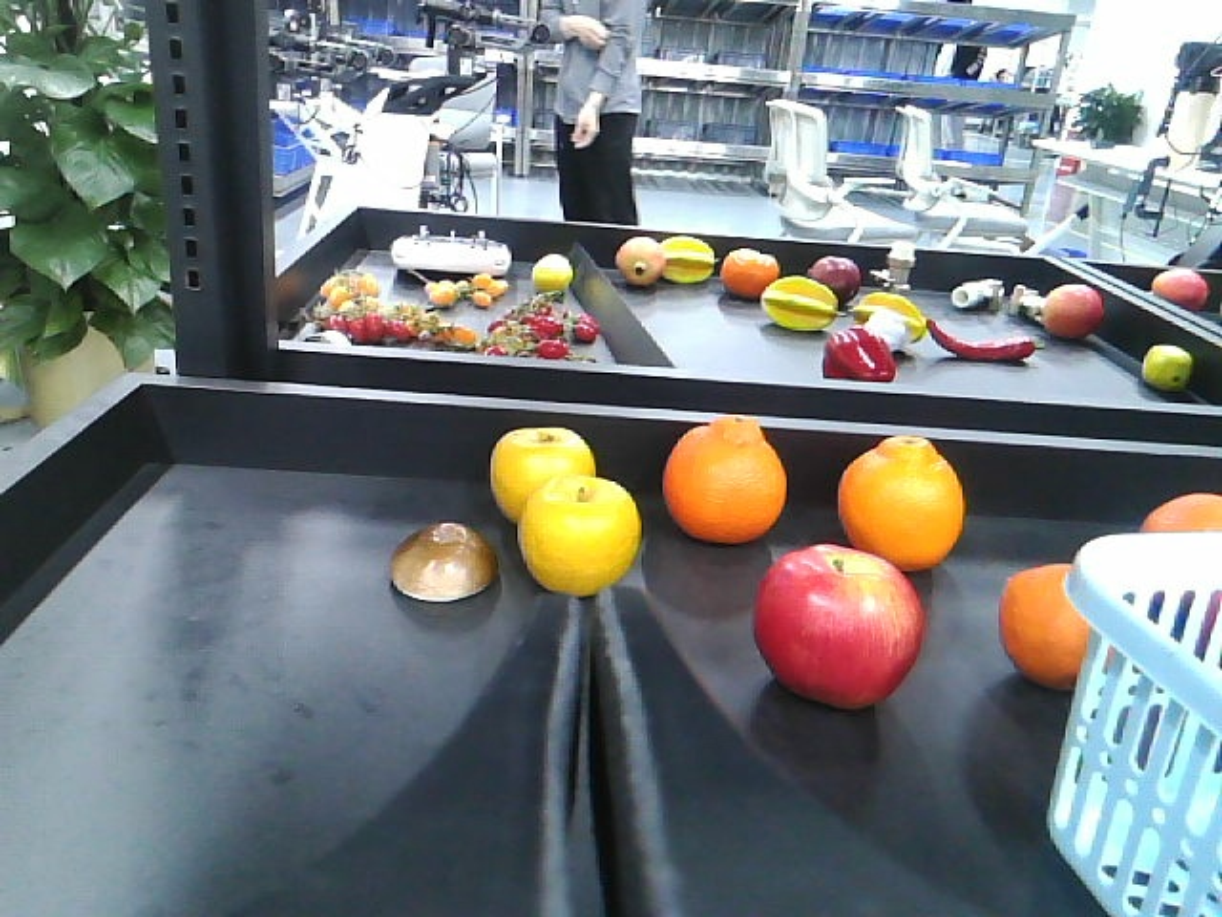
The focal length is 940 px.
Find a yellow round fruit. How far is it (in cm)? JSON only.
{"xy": [579, 526], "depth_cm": 62.4}
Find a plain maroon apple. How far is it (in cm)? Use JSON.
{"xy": [837, 612], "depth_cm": 53.1}
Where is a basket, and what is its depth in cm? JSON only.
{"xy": [1135, 810], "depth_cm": 40.8}
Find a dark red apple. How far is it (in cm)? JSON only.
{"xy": [1177, 285], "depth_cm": 153.1}
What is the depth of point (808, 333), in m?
1.322
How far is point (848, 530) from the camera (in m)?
0.733
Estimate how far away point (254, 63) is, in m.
0.748
